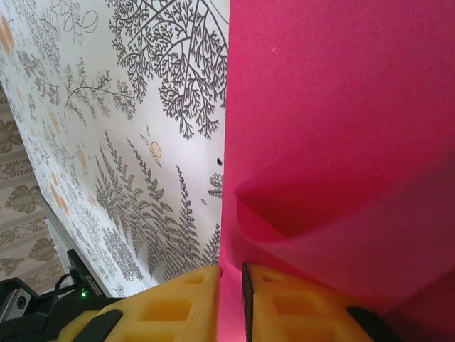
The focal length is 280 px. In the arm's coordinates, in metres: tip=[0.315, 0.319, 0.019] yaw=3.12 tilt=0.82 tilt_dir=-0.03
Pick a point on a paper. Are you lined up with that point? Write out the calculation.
Paper: at (341, 107)
Going straight down, the gripper lands at: (234, 275)
Offset right in the picture ≈ 0.026 m
Offset up in the picture ≈ 0.061 m
Picture right, in the arm's axes = (cos(yaw), sin(yaw)) = (cos(3.12), sin(3.12)) = (-1.000, 0.022)
Picture up, in the arm's axes = (-sin(yaw), cos(yaw)) = (-0.022, -1.000)
Move = offset right × picture right + offset up × picture up = 0.026 × (-1.000, 0.022) + 0.061 × (-0.022, -1.000) = (-0.027, -0.060) m
Goal = tip + move = (0.315, 0.319) + (-0.027, -0.060) = (0.288, 0.259) m
Length of the move = √((-0.027)² + (-0.060)²) = 0.066 m
Lined up (within 0.02 m)? 0.066 ≥ 0.02, so no
